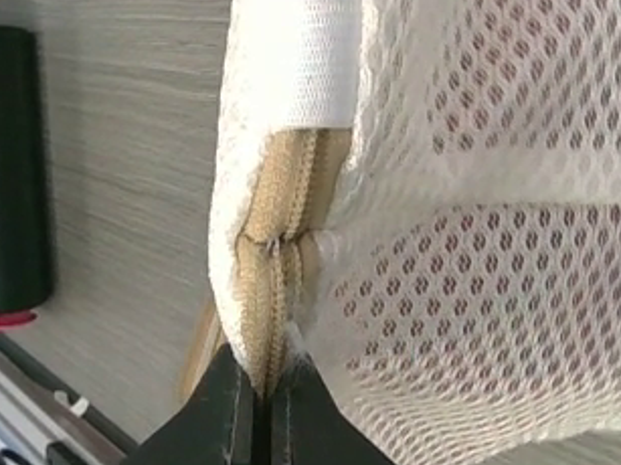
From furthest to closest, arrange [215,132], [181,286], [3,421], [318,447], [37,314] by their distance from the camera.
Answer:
[3,421]
[37,314]
[181,286]
[215,132]
[318,447]

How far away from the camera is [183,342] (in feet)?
1.44

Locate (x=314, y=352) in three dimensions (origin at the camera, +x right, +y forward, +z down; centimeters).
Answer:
(0.1, 13.5, 2.1)

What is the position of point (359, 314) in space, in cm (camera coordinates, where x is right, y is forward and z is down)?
(0.8, 13.7, 1.4)

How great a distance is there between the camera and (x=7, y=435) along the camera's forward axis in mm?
661

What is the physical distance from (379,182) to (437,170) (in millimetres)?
15

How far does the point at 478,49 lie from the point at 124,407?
0.42 m

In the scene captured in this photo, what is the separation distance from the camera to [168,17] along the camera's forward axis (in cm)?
41.0

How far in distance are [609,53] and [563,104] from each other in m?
0.01

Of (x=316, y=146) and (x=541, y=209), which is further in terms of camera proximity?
(x=541, y=209)

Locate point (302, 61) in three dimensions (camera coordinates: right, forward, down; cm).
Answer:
(-0.1, 10.8, -2.3)

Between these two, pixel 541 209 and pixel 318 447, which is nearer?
pixel 318 447

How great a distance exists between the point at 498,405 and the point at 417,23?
0.08 metres

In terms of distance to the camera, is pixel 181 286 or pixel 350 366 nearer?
pixel 350 366

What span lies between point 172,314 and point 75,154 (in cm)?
13.6

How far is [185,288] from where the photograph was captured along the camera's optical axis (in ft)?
1.41

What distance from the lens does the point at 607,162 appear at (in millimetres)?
150

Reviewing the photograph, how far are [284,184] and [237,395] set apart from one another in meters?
0.03

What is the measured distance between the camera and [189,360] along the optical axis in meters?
0.42

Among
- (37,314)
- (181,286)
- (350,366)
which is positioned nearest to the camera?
(350,366)

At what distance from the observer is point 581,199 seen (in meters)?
0.15

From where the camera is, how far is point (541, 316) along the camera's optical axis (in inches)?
6.05

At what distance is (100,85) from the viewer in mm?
471
